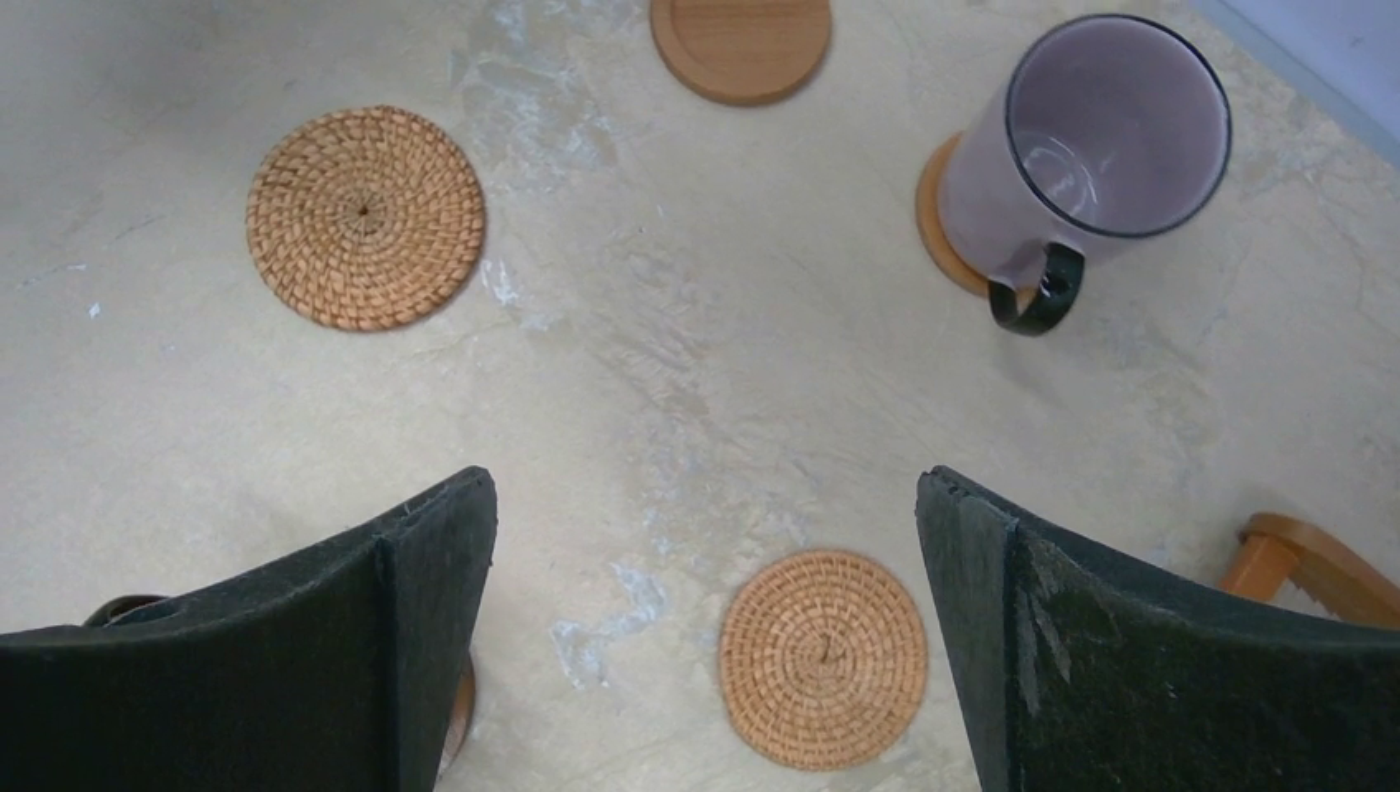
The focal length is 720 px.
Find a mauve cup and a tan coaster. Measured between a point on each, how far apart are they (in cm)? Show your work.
Mauve cup: at (1082, 169), depth ≈ 34.3 cm
Tan coaster: at (367, 210), depth ≈ 33.2 cm
Offset in the image plane ≈ 34.0 cm
Depth offset = 34.3 - 33.2 = 1.1 cm
Distance = √(offset in the image plane² + depth offset²) = √(34.0² + 1.1²) = 34.0 cm
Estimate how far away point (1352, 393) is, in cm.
36.7
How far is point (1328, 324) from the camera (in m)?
0.369
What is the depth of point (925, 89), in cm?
36.3
